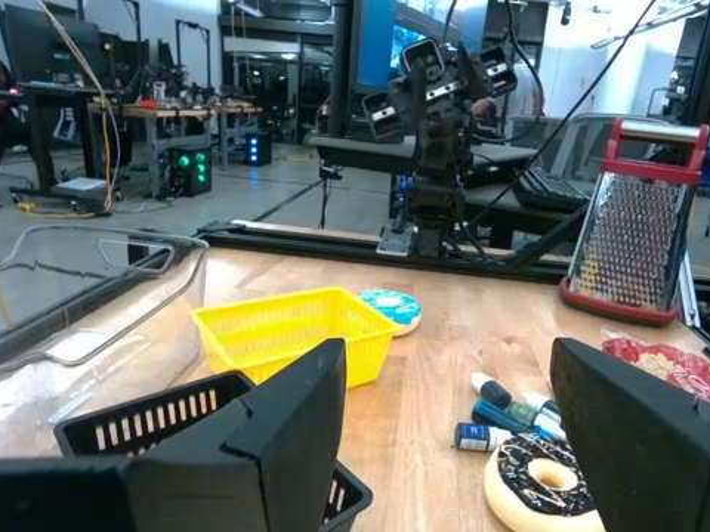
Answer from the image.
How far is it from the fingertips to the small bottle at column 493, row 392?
325 mm
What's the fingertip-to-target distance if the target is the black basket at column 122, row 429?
268 mm
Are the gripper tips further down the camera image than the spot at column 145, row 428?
no
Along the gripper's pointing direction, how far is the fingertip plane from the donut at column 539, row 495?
134 mm
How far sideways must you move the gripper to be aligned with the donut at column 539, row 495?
73 mm right
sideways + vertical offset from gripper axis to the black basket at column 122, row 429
183 mm left, then 134 mm down
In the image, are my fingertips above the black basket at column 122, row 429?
yes
